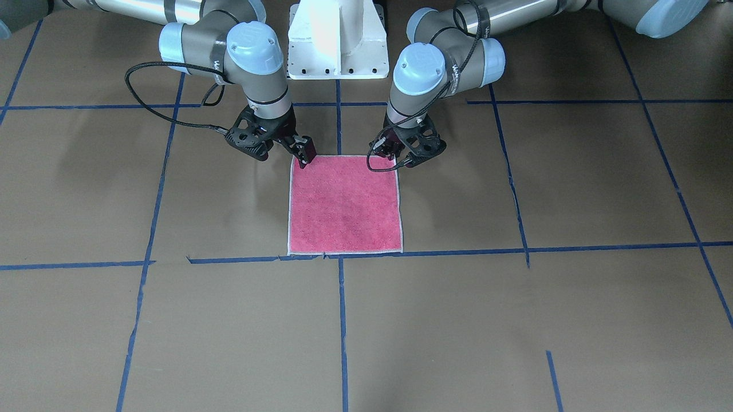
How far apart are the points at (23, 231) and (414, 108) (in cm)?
83.6
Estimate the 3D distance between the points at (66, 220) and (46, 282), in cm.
13.5
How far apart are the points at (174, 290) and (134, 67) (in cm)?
59.1
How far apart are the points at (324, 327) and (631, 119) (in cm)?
91.9
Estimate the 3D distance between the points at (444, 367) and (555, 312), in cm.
25.8
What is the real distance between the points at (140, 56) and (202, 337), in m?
0.746
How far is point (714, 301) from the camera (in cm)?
82.7
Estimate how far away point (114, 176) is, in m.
0.885
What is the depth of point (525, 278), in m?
0.834
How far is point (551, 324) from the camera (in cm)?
79.3
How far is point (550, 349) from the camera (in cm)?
77.4
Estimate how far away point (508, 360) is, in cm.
76.0
